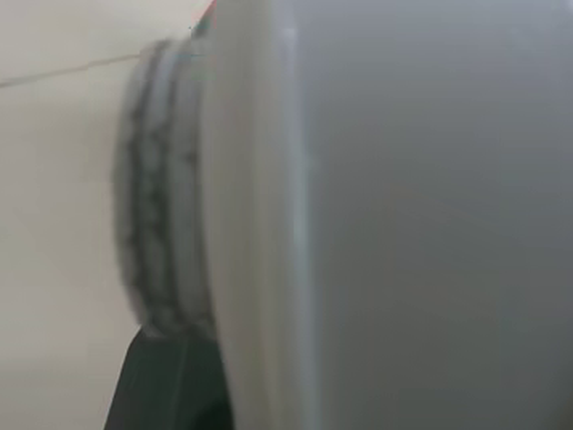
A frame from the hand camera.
the surface at column 411, row 89 depth (from camera) (inches): 1.9
distance the surface at column 254, row 109 to the flat white rounded box at column 485, row 204 (inches): 0.7
camera range to the surface at column 402, row 77 (inches): 1.9
the flat white rounded box at column 485, row 204 distance from viewpoint (inches): 1.8
the surface at column 268, row 188 depth from viewpoint (inches): 1.9
